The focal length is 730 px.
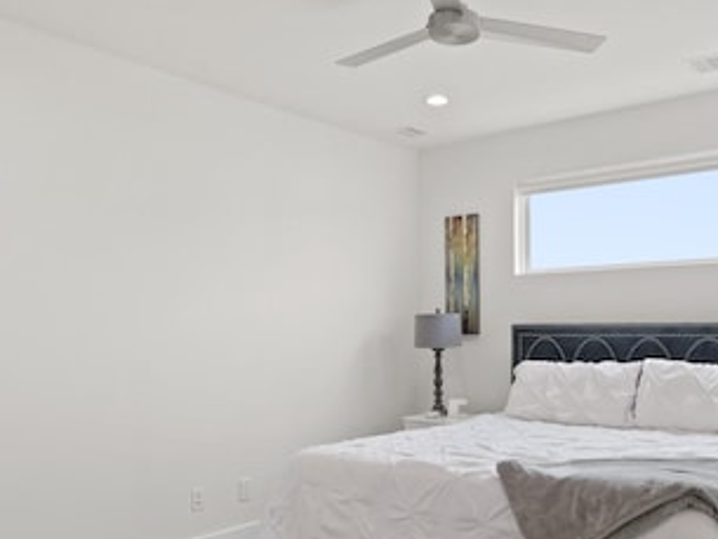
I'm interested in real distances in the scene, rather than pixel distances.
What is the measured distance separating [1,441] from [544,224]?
142 inches

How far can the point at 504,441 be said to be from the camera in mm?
3591

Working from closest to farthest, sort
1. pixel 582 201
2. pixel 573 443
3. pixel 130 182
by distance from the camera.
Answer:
pixel 573 443 < pixel 130 182 < pixel 582 201

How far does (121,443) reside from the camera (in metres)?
4.08

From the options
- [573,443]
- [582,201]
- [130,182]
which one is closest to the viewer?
[573,443]

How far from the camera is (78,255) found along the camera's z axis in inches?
158

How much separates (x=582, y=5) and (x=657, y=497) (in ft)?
7.44

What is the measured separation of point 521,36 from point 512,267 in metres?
2.53

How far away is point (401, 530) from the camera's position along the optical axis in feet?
9.40

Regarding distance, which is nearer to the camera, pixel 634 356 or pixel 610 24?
pixel 610 24

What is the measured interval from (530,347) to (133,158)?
9.12 feet

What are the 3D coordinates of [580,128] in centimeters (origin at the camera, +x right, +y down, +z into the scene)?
(154, -97, 504)

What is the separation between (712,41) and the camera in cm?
368

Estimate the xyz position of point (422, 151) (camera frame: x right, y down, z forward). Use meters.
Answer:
(0.54, -0.93, 6.04)

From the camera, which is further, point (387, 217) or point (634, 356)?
point (387, 217)

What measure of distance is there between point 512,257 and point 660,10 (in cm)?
226

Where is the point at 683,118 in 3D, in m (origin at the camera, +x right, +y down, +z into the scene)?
(2.06, -0.95, 4.52)

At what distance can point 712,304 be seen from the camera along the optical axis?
430 cm

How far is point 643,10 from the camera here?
340 centimetres

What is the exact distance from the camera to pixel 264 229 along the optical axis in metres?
4.91

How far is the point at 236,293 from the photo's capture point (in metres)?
4.70

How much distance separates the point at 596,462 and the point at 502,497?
1.46 feet
